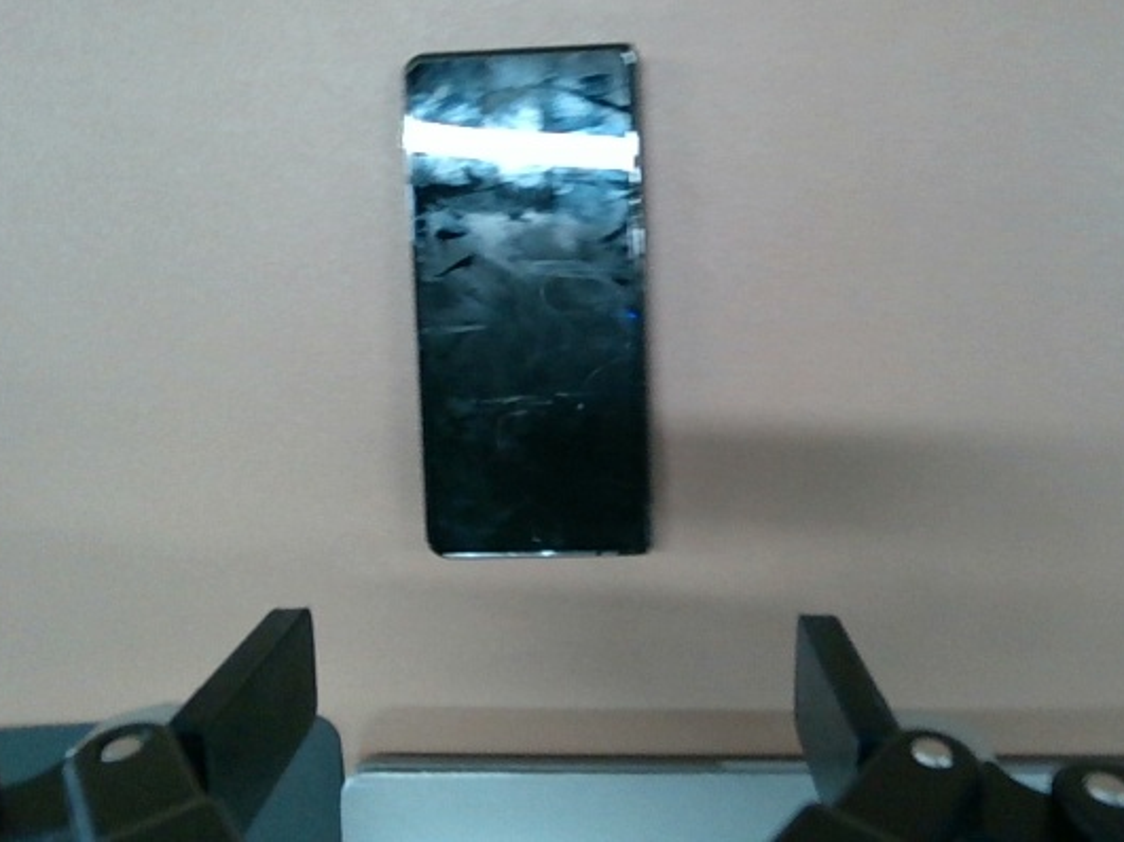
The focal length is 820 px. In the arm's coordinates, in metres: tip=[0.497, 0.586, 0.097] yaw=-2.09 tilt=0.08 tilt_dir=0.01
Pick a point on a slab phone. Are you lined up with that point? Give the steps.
Slab phone: at (530, 303)
Going straight down, the gripper lands at: (592, 510)
Offset right in the picture ≈ -0.018 m
Offset up in the picture ≈ 0.066 m
Picture right, in the arm's axes = (cos(yaw), sin(yaw)) = (cos(-2.09), sin(-2.09)) = (-0.496, -0.868)
Picture up, in the arm's axes = (-sin(yaw), cos(yaw)) = (0.868, -0.496)
Move = offset right · picture right + offset up · picture up = -0.018 · (-0.496, -0.868) + 0.066 · (0.868, -0.496) = (0.066, -0.017) m
Goal = tip + move = (0.497, 0.586) + (0.066, -0.017) = (0.563, 0.569) m
Length of the move = √(0.066² + (-0.017)²) = 0.068 m
Lined up (within 0.02 m)? 0.068 ≥ 0.02, so no
